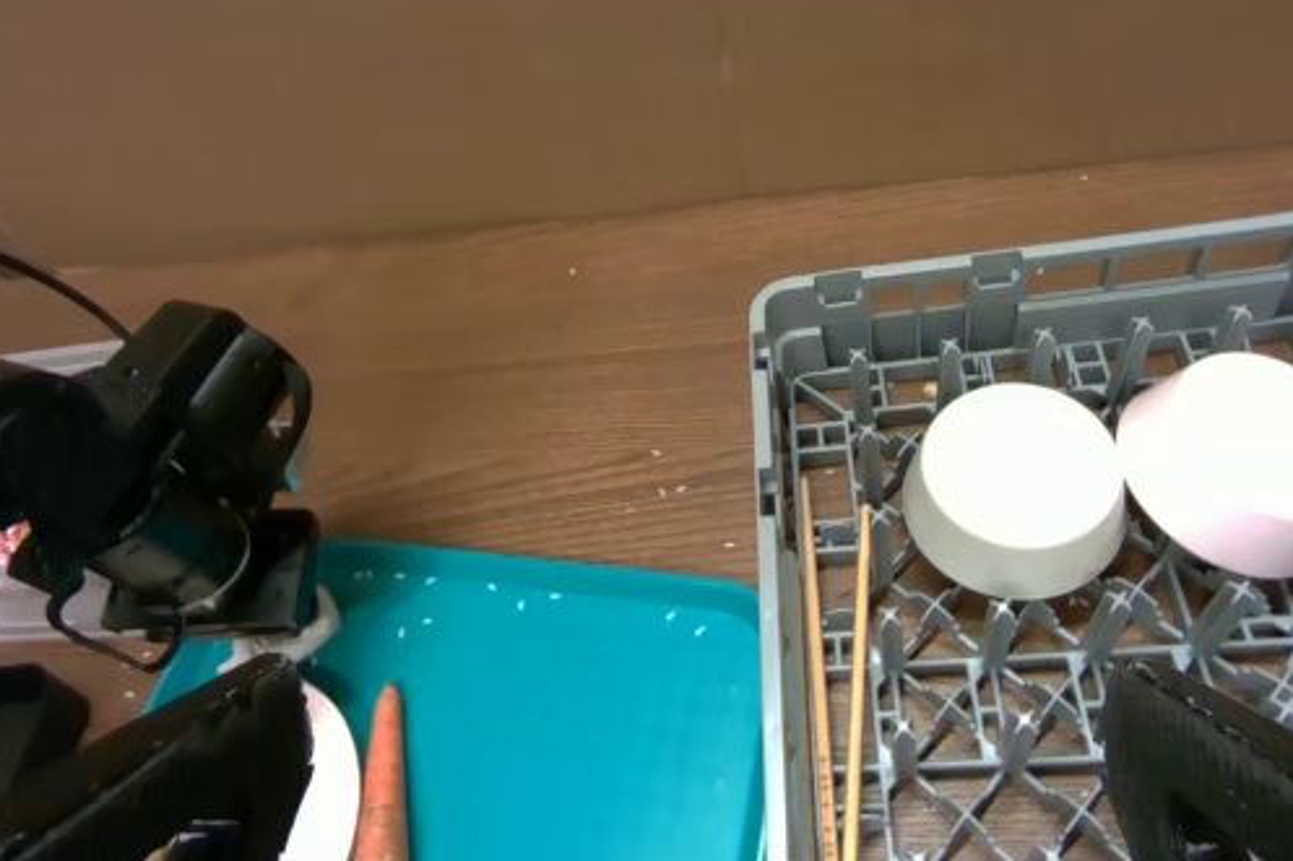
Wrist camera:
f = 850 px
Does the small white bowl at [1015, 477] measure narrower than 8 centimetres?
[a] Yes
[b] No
[b] No
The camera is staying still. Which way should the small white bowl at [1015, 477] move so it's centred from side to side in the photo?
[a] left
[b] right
[a] left
